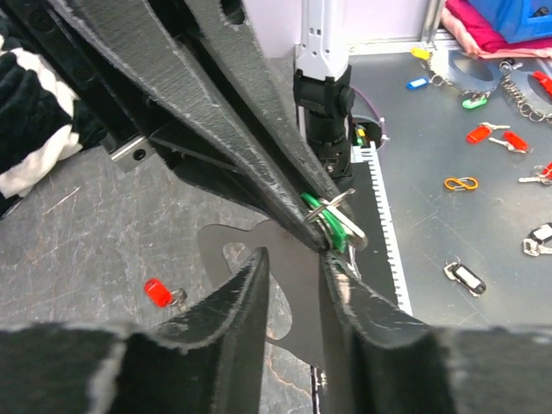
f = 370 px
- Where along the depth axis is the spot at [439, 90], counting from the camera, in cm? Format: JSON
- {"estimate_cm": 71.1}
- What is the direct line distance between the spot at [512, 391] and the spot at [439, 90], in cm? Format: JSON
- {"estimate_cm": 78.4}
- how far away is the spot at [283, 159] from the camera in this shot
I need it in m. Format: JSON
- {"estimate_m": 0.127}
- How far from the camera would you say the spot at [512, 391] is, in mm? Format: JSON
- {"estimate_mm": 29}
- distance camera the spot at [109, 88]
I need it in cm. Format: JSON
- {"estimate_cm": 12.8}
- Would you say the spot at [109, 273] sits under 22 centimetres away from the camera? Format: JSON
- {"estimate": false}
